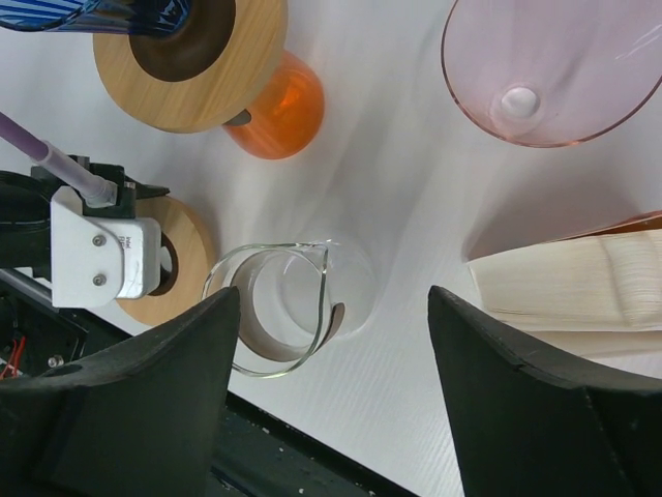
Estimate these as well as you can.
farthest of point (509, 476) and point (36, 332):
point (36, 332)
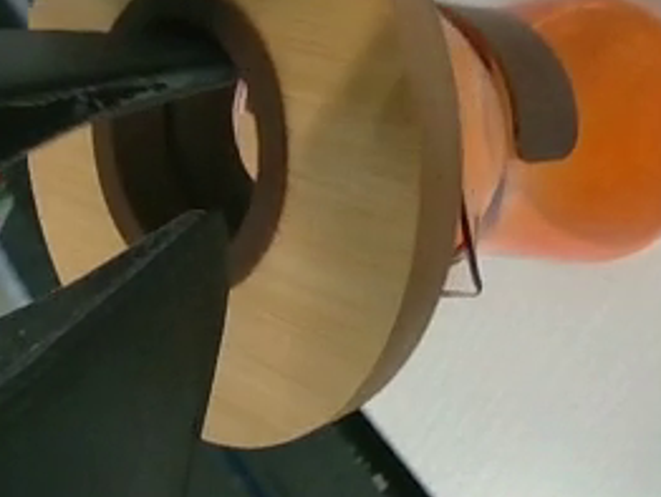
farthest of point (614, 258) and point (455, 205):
point (614, 258)
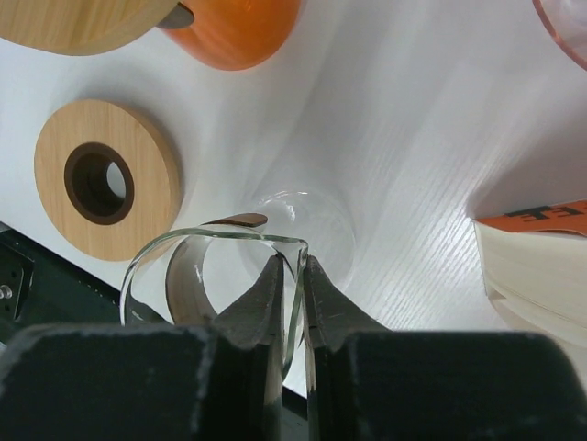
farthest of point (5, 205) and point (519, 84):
point (5, 205)
